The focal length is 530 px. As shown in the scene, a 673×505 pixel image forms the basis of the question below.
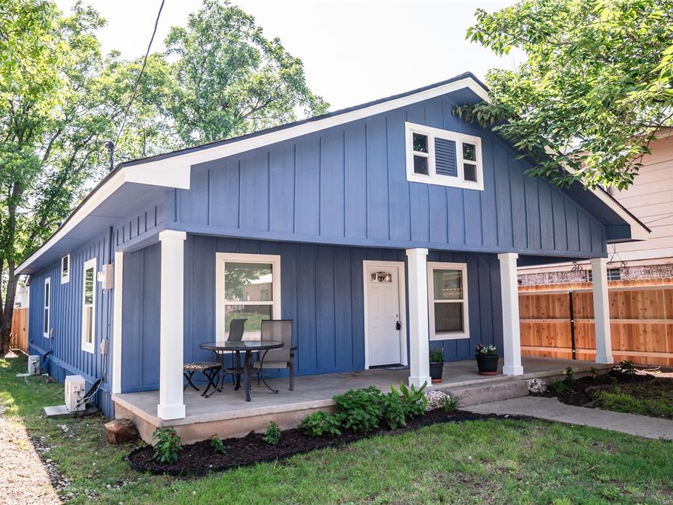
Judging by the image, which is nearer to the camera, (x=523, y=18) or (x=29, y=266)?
(x=523, y=18)

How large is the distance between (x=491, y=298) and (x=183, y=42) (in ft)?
56.3

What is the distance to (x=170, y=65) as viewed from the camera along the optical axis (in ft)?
71.4

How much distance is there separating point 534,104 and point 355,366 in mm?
5653

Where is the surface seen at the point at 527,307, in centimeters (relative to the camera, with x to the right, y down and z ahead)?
(462, 134, 1290)

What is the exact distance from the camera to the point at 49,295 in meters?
13.3

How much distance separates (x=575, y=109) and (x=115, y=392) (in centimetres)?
774

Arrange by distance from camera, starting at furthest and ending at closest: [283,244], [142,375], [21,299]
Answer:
[21,299] > [283,244] > [142,375]

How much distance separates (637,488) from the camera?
418cm

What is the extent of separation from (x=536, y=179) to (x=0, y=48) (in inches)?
342

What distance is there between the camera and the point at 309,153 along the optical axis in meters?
6.49

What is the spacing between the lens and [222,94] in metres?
21.1

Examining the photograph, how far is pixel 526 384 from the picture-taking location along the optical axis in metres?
8.18

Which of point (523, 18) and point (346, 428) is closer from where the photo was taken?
point (346, 428)

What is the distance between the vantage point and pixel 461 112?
808 centimetres

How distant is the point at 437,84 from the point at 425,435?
4771 mm

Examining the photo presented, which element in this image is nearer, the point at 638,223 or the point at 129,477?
the point at 129,477

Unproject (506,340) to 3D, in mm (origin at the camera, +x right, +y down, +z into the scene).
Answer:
(2664, 1374, 8327)

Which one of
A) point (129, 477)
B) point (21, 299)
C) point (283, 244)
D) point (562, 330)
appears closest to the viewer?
point (129, 477)

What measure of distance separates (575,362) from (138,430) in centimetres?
788

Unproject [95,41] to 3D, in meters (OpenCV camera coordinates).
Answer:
(-8.42, -7.40, 18.21)

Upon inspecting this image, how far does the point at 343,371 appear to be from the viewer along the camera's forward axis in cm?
885

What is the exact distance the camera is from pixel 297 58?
22025mm
